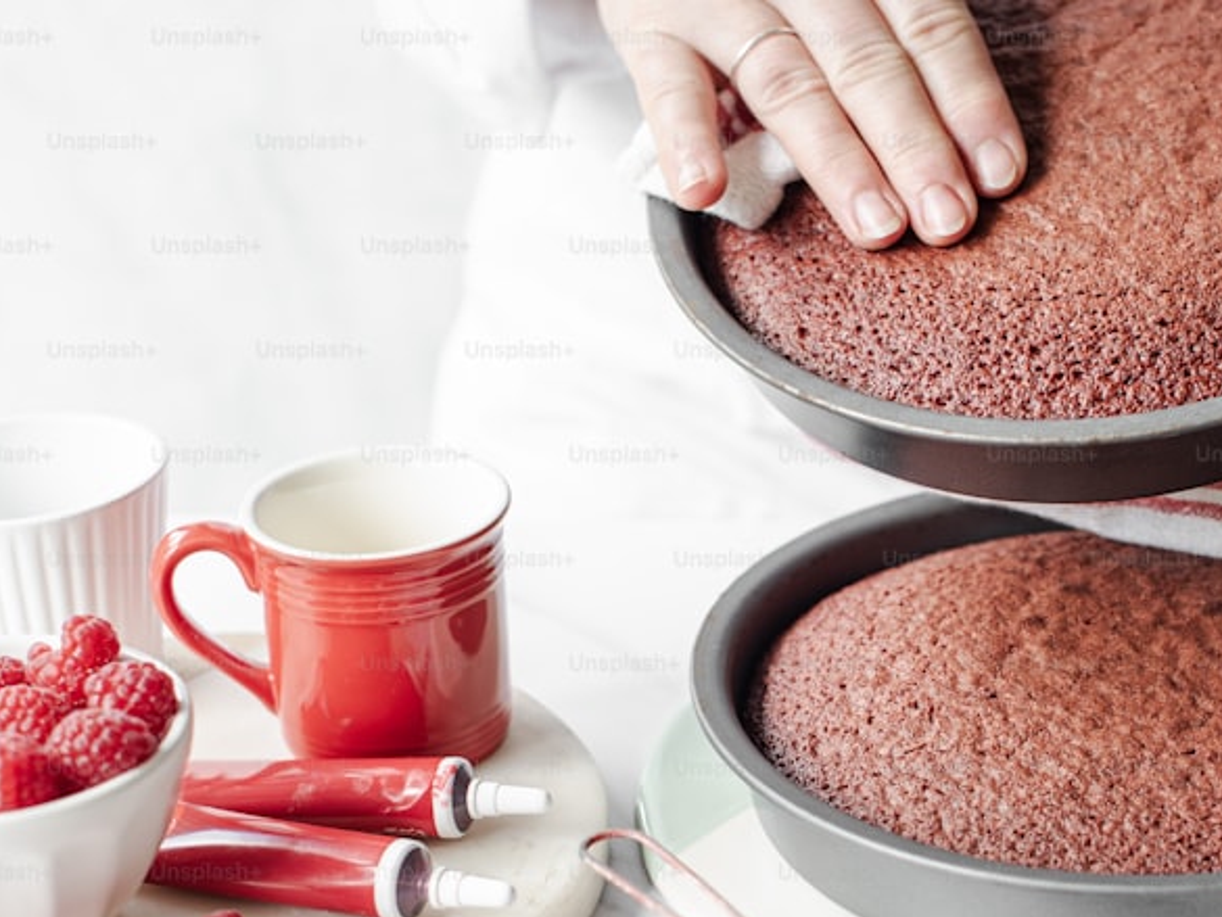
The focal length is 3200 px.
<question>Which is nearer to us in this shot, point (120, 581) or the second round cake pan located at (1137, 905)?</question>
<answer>The second round cake pan located at (1137, 905).</answer>
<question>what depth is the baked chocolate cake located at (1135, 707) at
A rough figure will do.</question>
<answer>Roughly 0.83 m.</answer>
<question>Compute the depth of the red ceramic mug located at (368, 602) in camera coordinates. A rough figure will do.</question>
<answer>Roughly 0.87 m.</answer>
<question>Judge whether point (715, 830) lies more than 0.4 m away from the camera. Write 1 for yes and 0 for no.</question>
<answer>1</answer>
